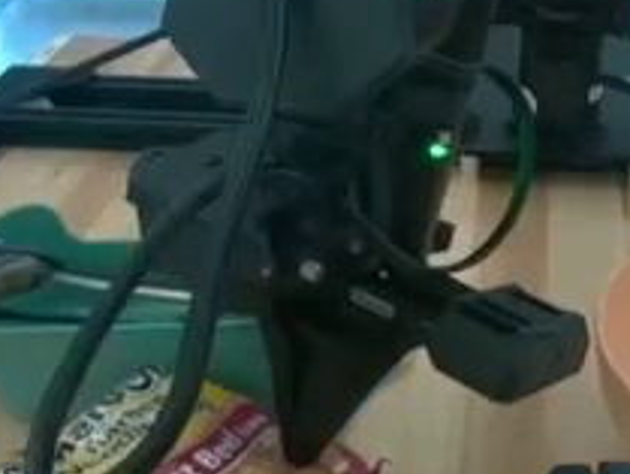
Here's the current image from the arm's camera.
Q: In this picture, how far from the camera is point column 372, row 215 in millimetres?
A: 318mm
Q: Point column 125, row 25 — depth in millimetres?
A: 3355mm
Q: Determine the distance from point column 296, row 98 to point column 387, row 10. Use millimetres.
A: 33mm
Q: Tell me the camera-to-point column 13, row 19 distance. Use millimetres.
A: 3447mm
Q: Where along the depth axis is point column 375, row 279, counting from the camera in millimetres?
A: 332mm
